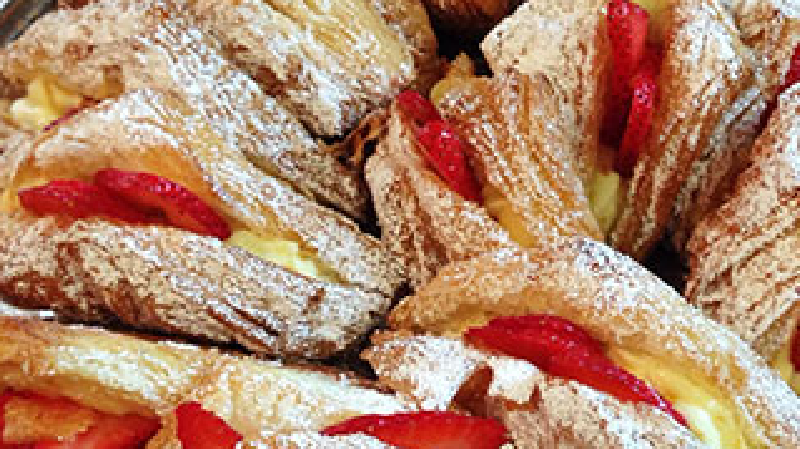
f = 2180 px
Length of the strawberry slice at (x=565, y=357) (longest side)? approx. 0.049 m
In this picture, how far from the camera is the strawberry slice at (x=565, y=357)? approx. 0.460 m
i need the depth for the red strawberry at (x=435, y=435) approx. 0.455 m
